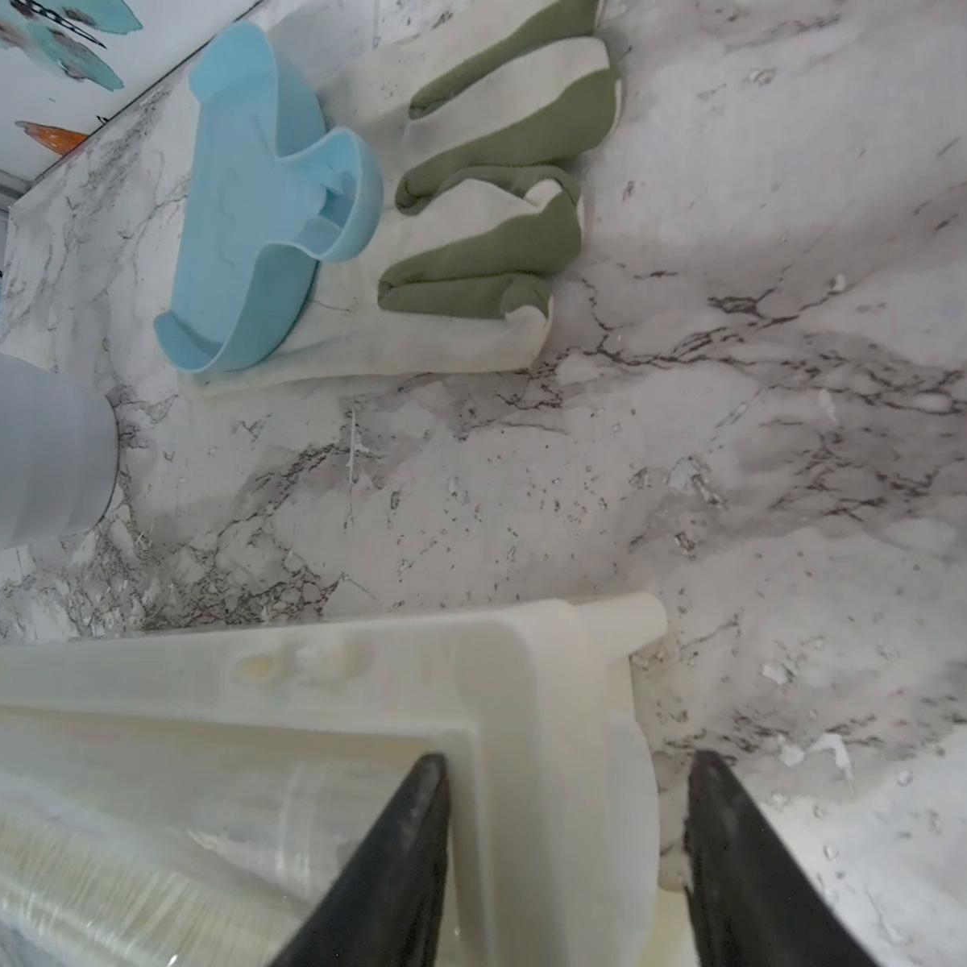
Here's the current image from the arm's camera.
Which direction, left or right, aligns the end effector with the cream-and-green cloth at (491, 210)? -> left
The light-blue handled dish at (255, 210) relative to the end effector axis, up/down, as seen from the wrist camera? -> 8.0cm up
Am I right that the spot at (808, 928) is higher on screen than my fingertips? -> no
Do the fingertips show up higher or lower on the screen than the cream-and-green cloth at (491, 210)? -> lower
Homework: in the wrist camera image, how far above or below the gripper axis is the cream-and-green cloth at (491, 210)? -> 8.2cm up
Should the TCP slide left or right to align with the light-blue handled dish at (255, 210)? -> left
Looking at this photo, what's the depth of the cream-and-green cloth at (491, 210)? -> roughly 18.1cm
